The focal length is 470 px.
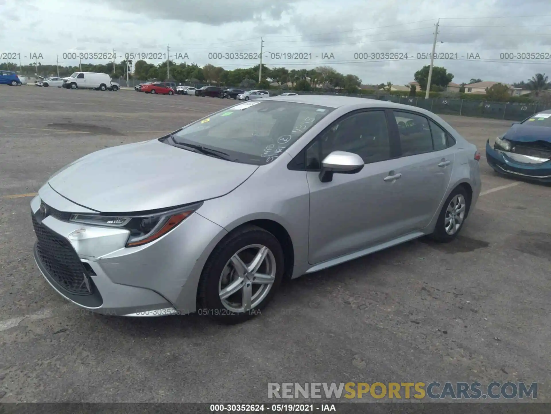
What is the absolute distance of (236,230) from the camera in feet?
10.2

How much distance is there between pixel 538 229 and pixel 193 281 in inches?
200

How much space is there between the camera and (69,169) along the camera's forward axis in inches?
144

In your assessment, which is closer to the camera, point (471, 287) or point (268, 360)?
point (268, 360)

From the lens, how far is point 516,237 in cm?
577

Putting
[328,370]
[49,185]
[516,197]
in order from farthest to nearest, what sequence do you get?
[516,197]
[49,185]
[328,370]

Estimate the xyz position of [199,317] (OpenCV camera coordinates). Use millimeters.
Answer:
(-550, 801, 3387)

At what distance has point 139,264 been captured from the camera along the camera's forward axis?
9.19 feet

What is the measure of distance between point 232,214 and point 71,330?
1.35m

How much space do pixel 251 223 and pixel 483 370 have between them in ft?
5.92

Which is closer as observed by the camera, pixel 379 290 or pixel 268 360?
pixel 268 360

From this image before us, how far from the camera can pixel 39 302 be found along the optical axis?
136 inches

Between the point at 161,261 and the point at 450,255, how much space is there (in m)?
3.37

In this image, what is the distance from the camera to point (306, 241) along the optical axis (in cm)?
360

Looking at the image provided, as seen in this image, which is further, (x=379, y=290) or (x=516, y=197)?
(x=516, y=197)

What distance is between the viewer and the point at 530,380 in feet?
9.71

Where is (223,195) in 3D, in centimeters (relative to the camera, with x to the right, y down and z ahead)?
(-34, -7, 308)

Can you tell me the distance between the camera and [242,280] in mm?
3244

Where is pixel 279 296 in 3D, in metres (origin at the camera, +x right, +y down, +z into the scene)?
(0.03, 0.73, 3.82)

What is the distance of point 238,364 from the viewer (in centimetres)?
292

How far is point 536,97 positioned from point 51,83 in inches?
2389

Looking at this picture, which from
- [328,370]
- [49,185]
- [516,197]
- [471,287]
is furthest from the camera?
[516,197]

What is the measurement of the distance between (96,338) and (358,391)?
5.64 ft
